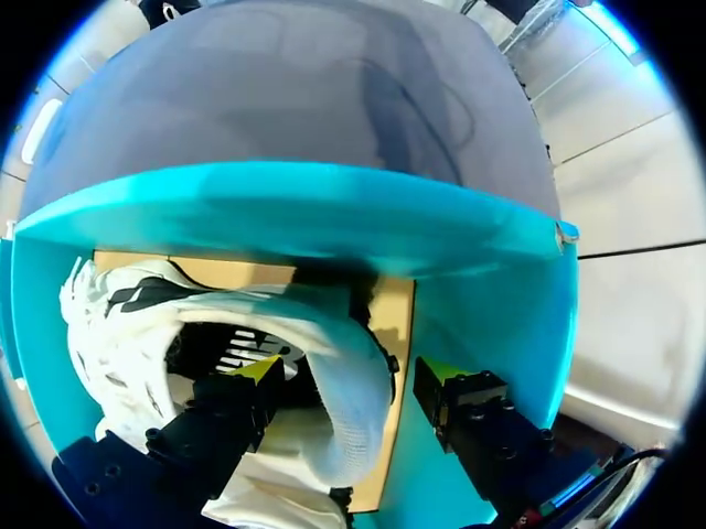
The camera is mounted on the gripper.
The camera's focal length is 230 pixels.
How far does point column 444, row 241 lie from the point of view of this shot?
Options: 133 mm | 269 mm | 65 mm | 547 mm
65 mm
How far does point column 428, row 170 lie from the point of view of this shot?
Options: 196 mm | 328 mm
196 mm
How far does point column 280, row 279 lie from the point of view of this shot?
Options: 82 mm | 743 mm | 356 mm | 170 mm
170 mm
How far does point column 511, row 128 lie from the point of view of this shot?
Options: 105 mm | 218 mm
218 mm
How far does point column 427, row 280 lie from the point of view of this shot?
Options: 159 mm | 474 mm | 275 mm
159 mm
